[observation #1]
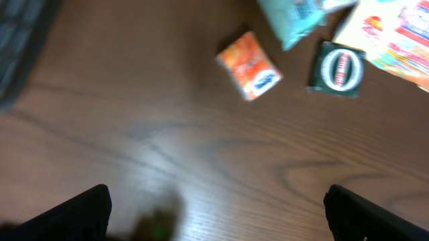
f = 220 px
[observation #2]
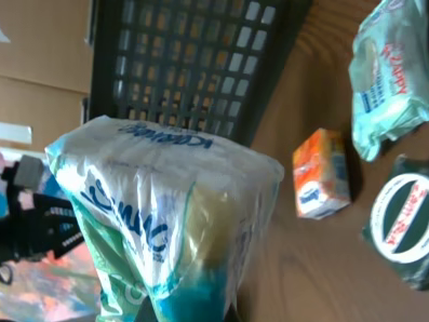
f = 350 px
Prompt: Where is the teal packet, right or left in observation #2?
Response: right

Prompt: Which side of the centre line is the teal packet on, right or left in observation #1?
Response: right

